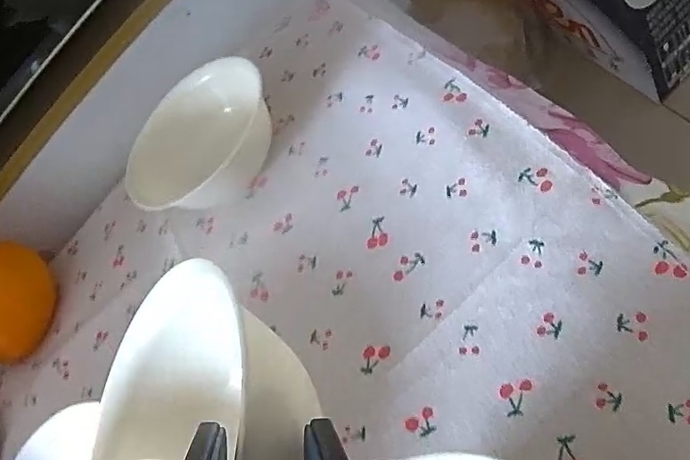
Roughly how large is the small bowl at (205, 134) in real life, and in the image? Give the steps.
Real span: about 10.9 cm
Edges: (160, 211), (255, 66)
Span in pixels = sqrt((255 - 160)^2 + (211 - 66)^2) = 173 px
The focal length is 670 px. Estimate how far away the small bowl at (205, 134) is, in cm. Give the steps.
Distance from the camera = focal length * real span / span in pixels = 670 * 10.9 / 173 = 42.2 cm
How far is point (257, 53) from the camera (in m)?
0.482
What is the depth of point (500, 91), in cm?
32.5
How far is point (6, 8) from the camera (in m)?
0.394
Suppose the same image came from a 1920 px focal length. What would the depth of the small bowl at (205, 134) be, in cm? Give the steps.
Distance from the camera = focal length * real span / span in pixels = 1920 * 10.9 / 173 = 121.0 cm
